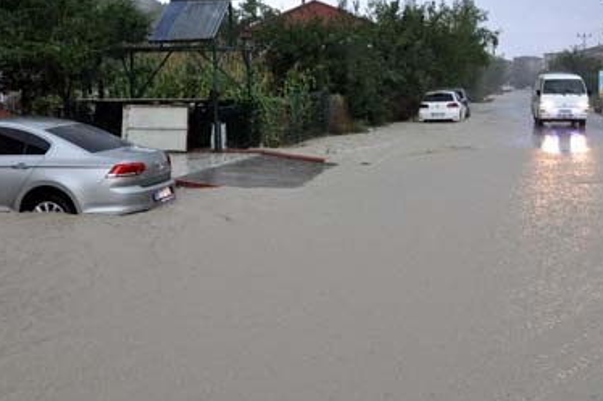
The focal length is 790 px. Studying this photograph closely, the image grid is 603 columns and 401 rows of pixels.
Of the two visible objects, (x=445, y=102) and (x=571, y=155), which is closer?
(x=571, y=155)

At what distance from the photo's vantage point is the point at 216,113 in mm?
18020

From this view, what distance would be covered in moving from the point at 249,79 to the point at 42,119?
10.1 meters

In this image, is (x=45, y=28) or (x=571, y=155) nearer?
(x=45, y=28)

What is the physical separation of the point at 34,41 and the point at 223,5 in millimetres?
4728

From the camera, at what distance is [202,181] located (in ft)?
43.0

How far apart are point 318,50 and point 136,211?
734 inches

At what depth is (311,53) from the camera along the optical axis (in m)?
26.8

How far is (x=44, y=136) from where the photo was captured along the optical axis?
29.9 feet

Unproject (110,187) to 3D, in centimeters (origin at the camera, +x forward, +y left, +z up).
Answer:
(888, 214, 15)

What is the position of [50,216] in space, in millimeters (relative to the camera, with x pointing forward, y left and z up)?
(8776, 2772, -177)

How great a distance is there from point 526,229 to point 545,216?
1002mm

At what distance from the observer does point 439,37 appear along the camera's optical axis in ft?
168

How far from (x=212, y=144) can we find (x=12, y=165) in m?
9.65

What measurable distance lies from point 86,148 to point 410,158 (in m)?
10.7

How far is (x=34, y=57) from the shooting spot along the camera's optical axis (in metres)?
14.8

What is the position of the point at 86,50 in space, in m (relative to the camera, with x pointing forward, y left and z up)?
(15.10, 4.13, 2.88)

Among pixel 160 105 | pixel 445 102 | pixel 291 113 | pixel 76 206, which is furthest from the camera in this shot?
pixel 445 102

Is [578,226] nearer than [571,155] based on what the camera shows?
Yes

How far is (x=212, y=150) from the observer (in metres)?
18.1

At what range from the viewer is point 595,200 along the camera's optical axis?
11.4m

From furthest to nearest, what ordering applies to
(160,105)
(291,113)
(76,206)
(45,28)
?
(291,113), (160,105), (45,28), (76,206)

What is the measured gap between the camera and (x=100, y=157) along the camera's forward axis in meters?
9.06
